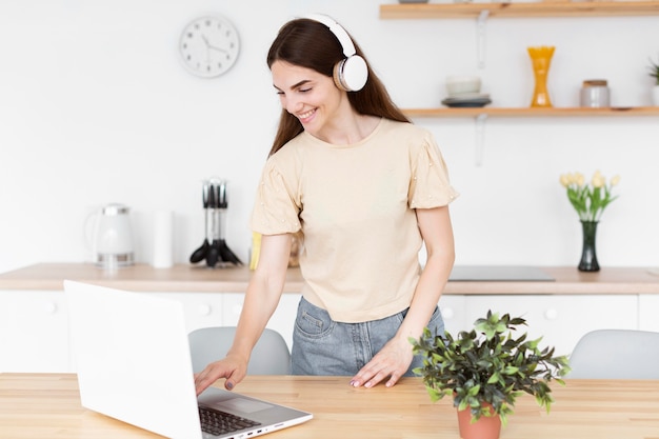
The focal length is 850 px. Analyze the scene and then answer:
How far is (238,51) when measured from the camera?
142 inches

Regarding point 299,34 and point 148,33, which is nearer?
point 299,34

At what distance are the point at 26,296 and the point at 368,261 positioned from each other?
5.79ft

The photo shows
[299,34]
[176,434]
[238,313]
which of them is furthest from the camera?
[238,313]

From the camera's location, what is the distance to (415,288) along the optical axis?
204 cm

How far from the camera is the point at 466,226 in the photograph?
360 centimetres

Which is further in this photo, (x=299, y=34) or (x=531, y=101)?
(x=531, y=101)

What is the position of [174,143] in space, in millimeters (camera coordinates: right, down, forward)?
(-667, -326, 3666)

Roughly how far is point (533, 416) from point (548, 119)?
2.22 m

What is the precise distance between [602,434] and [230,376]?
73cm

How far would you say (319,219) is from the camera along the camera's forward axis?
201cm

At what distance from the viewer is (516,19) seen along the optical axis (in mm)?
3537

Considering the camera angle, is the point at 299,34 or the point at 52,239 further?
the point at 52,239

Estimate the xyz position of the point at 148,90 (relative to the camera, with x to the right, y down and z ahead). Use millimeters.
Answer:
(-774, -555, 3658)

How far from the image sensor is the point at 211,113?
3.65 m

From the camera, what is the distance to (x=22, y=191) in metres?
3.71

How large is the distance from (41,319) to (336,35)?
6.35 ft

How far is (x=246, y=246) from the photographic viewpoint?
12.1 ft

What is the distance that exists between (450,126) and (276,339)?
162 centimetres

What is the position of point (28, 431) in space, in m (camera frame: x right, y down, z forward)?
(-0.53, 0.37, 1.50)

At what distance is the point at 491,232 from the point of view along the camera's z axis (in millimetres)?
3604

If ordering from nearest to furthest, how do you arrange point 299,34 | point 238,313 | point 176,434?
point 176,434, point 299,34, point 238,313

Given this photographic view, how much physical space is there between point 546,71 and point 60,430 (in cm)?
253
